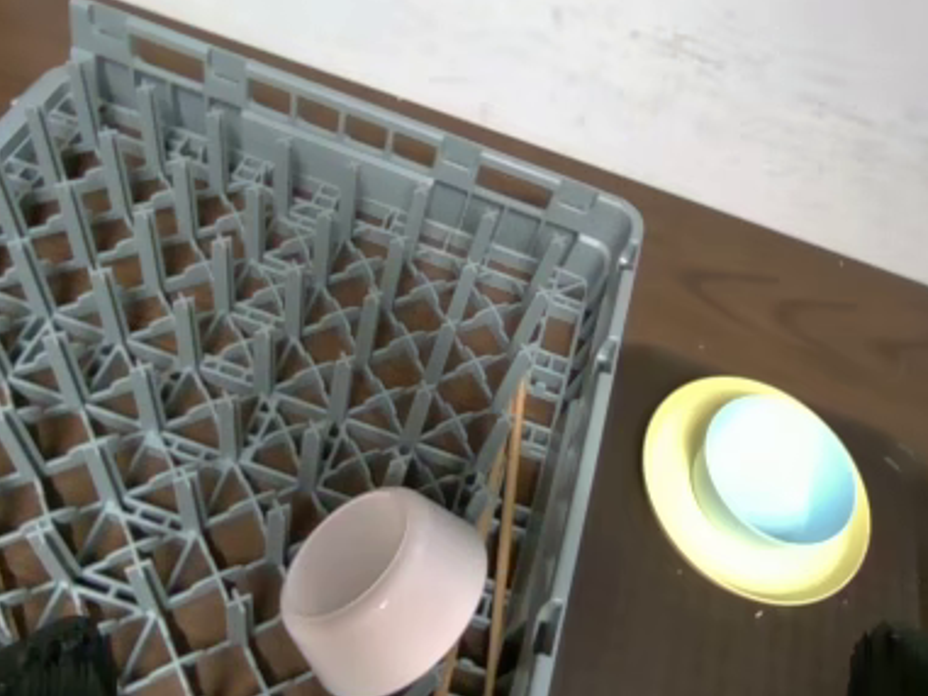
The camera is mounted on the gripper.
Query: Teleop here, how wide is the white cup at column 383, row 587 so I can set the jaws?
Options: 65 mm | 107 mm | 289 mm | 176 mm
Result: 107 mm
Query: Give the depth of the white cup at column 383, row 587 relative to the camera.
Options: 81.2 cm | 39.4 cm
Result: 39.4 cm
